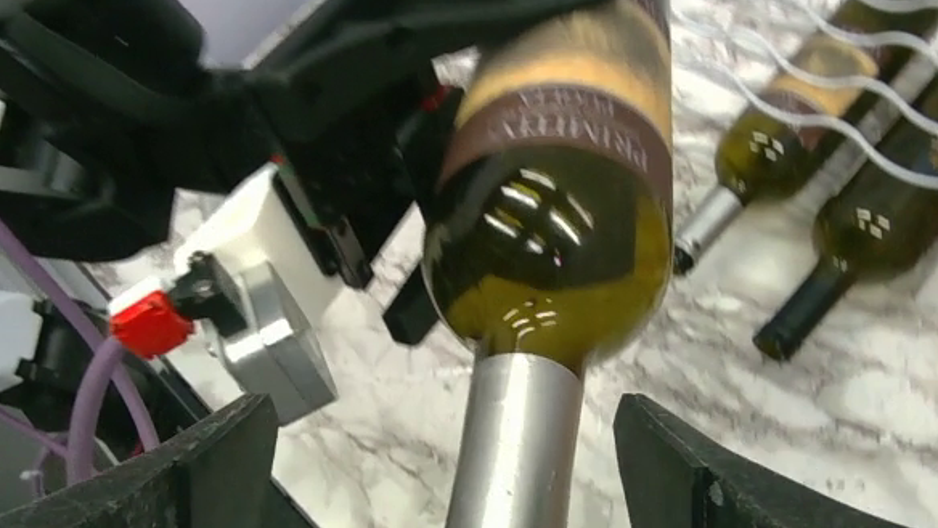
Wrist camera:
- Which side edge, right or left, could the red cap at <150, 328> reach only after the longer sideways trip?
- Right
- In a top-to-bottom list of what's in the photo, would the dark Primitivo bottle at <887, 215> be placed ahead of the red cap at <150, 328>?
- Yes
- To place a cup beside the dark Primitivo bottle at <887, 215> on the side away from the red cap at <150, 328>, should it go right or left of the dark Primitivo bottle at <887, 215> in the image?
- Right
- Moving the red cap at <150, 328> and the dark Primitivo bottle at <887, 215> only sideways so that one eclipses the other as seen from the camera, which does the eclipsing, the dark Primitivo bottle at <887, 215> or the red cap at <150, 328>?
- The red cap
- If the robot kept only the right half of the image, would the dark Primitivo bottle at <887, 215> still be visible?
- Yes
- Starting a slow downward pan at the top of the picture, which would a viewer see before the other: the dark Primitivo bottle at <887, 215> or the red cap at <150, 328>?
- The dark Primitivo bottle
